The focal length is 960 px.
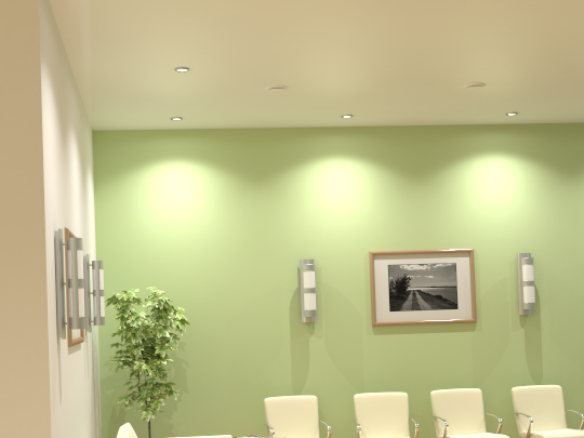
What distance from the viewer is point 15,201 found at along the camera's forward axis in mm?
4553

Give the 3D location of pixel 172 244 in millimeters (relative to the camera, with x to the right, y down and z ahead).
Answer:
(-1092, 237, 8718)

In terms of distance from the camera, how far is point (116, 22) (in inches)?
220

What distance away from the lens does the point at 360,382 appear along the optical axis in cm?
884

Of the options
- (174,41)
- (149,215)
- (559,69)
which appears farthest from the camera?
(149,215)

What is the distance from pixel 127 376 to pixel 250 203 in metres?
1.94

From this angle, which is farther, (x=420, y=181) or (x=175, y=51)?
(x=420, y=181)

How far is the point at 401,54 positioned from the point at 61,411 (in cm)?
332

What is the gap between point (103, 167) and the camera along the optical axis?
28.6 ft

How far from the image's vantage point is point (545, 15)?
588 centimetres

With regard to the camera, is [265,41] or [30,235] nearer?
[30,235]

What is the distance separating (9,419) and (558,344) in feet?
20.0

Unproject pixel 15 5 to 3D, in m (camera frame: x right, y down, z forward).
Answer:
(-1.33, -1.02, 4.65)

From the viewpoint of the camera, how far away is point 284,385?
28.7ft

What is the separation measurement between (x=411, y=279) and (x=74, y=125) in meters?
3.75

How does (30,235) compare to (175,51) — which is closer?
(30,235)

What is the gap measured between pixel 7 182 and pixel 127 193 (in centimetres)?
415

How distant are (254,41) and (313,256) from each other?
10.3ft

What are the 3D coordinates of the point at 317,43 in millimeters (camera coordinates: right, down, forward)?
(159, -1116, 6247)

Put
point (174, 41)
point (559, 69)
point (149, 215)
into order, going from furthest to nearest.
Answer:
point (149, 215) → point (559, 69) → point (174, 41)

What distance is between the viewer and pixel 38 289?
178 inches

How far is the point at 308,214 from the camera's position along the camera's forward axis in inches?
352

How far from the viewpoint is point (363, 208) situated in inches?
355
